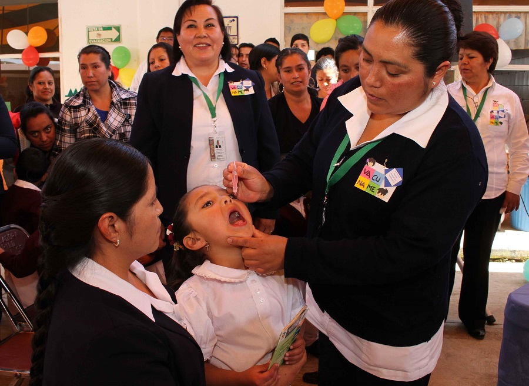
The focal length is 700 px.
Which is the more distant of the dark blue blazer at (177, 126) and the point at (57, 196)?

the dark blue blazer at (177, 126)

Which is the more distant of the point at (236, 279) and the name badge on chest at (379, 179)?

the point at (236, 279)

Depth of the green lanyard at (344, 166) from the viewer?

1.51 m

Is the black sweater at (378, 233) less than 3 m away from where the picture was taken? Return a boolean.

true

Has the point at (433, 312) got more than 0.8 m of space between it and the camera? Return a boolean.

true

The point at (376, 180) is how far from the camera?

1.46 m

